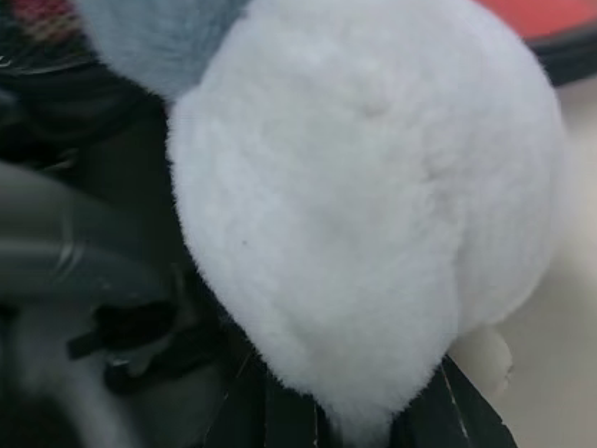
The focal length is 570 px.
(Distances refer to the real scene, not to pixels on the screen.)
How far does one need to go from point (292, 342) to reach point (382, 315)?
11 millimetres

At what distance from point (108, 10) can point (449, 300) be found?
0.171 feet

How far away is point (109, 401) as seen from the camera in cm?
82.3

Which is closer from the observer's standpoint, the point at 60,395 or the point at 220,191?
the point at 220,191

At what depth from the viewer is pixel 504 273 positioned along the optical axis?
73mm

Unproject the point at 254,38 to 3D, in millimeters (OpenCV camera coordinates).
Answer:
(-5, -21, 65)

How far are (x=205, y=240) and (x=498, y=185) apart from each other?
3.4cm

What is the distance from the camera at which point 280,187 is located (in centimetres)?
6.2

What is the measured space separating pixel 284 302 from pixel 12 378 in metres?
0.920

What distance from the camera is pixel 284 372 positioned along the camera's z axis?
2.60 inches

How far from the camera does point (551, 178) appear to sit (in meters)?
0.072

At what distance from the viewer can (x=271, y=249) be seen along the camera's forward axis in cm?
6.2

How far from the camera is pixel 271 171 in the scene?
0.062 metres

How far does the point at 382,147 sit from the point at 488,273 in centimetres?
2.3

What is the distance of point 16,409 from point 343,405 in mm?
909

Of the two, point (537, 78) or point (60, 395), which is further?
point (60, 395)

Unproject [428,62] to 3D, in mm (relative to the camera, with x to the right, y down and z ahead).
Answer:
(14, -17, 62)

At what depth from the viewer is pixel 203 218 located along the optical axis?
6.5cm

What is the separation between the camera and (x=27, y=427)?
81.0 centimetres

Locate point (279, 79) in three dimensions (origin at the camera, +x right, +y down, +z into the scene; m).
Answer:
(-0.002, -0.016, 0.063)
